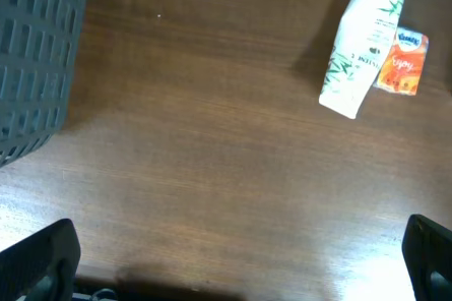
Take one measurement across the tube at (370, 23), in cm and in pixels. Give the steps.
Real size ~ 6.4 cm
Edge pixels: (344, 14), (395, 33)
Size in the image = sqrt((395 - 344)**2 + (33 - 14)**2) = 54 px
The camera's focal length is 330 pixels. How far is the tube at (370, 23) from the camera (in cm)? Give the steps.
Depth = focal length * real size / size in the image = 330 * 6.4 / 54 = 39.1 cm
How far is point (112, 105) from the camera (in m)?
0.413
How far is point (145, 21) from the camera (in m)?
0.410
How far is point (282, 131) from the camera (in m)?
0.424
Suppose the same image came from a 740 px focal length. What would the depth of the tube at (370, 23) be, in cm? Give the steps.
Depth = focal length * real size / size in the image = 740 * 6.4 / 54 = 87.7 cm
